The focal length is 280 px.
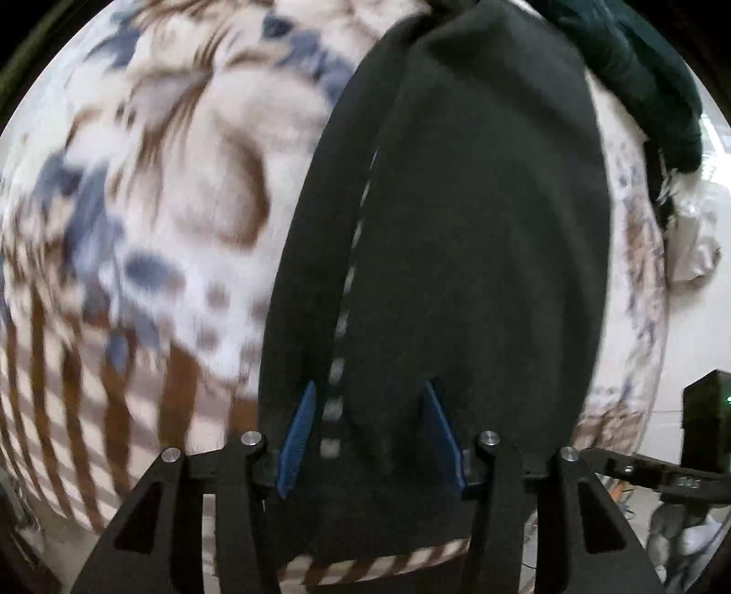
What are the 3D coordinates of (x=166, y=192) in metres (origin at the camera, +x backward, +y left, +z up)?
(-0.087, 0.083, 0.049)

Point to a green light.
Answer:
[728,400]

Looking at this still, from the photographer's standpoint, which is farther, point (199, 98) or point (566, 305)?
point (566, 305)

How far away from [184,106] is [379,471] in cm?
20.3

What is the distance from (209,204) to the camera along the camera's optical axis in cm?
9.5

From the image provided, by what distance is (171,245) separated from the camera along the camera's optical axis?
91mm

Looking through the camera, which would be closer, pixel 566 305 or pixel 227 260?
pixel 227 260

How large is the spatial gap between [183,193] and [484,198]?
0.15 metres

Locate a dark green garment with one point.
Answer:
(640, 78)

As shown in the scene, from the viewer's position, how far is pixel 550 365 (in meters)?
0.15

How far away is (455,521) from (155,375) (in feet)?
0.63

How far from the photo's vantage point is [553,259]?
153 millimetres

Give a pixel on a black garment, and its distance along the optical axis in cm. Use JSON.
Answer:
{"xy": [480, 220], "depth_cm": 13.5}

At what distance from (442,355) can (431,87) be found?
0.503 feet

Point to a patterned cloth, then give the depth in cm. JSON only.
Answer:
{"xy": [174, 192], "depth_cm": 8.9}

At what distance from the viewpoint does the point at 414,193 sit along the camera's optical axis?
0.410 feet

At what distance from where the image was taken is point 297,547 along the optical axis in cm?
11.1

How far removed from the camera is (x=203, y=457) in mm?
70

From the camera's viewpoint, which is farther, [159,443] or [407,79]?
[407,79]

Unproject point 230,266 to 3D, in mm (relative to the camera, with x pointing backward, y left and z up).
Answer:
(-100, 53, 17)

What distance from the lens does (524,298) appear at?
0.473 feet
